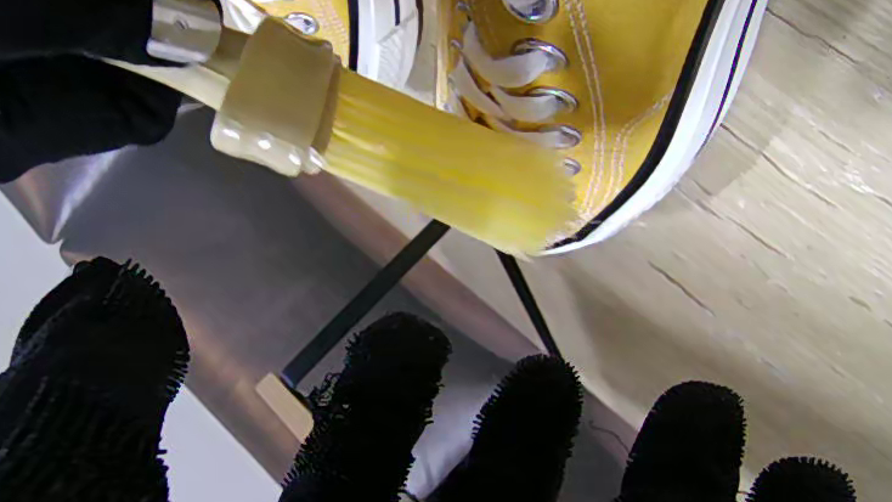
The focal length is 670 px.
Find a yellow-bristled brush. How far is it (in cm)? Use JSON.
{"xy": [310, 120], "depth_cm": 13.7}
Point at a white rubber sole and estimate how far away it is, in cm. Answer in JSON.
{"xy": [737, 23], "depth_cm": 14.2}
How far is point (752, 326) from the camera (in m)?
0.269
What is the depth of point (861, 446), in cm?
27.6
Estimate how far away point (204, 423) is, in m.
0.549
